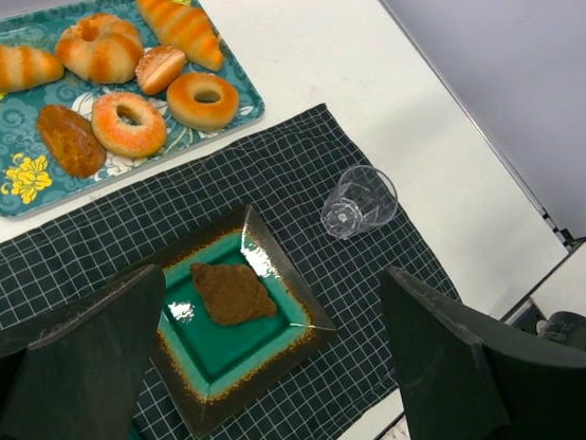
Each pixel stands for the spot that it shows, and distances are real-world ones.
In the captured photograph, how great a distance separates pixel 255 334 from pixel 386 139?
0.381 metres

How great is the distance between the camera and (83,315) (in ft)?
0.310

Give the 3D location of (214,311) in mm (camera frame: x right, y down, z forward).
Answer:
(-88, 102, 458)

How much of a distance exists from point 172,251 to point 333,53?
1.455ft

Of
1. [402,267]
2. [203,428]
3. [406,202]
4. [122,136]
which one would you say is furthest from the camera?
[406,202]

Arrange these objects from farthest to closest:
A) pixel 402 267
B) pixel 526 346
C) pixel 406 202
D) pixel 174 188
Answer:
1. pixel 406 202
2. pixel 402 267
3. pixel 174 188
4. pixel 526 346

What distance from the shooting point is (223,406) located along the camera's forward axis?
456 millimetres

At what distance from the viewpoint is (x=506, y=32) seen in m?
0.705

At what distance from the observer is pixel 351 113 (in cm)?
67.8

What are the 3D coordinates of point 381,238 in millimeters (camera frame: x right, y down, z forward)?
(130, 28, 613)

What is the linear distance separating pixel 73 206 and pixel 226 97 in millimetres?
244

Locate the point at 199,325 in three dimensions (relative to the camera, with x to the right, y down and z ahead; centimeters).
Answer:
(-11.1, 12.5, 48.9)

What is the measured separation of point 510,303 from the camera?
2.102ft

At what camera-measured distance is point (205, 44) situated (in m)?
0.595

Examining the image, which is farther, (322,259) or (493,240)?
(493,240)

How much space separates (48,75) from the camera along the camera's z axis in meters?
0.522

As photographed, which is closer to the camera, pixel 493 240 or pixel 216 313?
pixel 216 313

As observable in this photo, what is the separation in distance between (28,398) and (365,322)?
0.519m

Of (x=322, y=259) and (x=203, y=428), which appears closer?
(x=203, y=428)

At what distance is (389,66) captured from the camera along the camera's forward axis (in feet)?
2.435

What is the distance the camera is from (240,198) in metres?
0.566

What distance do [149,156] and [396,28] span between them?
532mm

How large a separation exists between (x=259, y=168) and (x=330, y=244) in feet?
0.482
